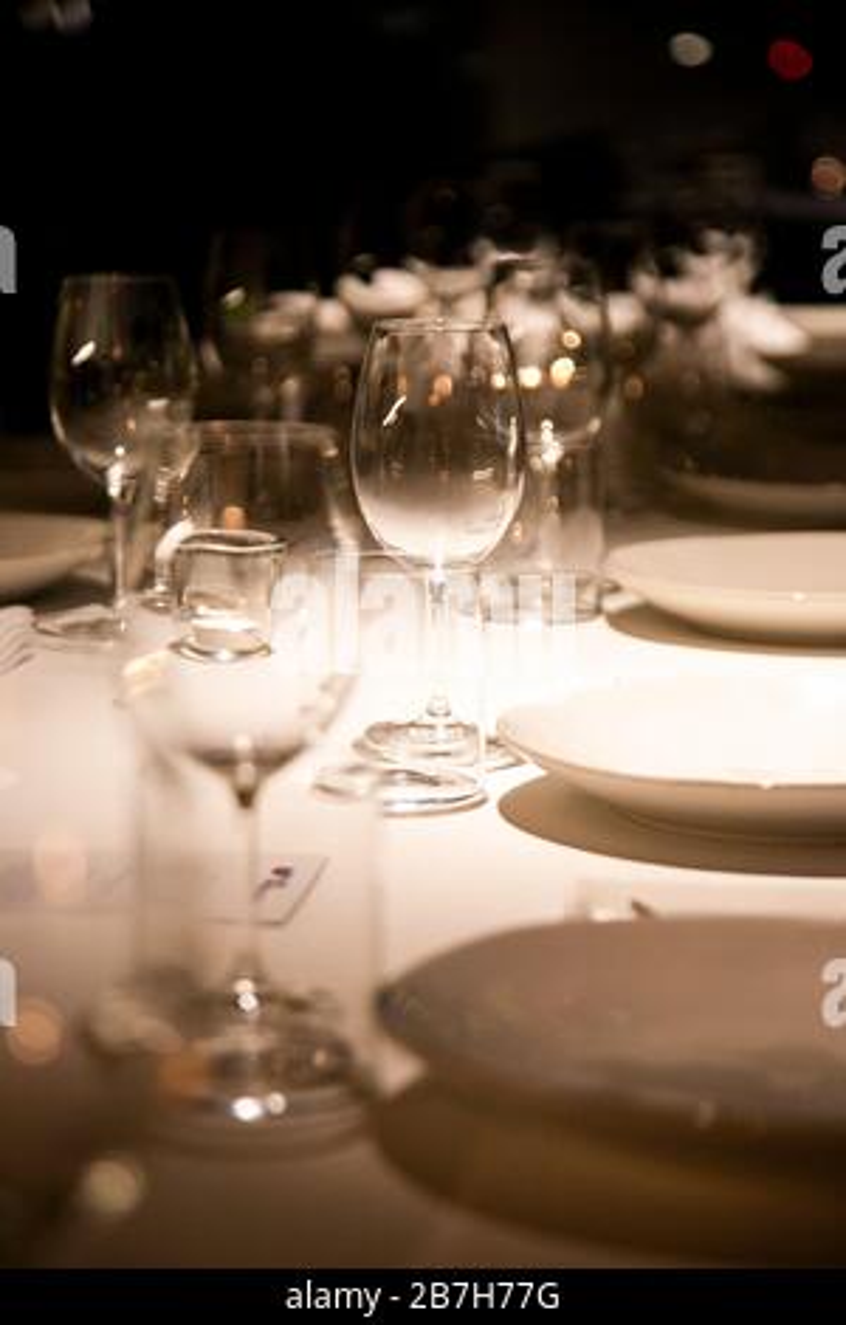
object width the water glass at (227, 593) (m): 0.054
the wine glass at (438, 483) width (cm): 7.4
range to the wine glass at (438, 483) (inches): 58.2
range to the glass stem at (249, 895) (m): 1.148
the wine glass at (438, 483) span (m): 0.199
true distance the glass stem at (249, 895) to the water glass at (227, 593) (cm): 23.5
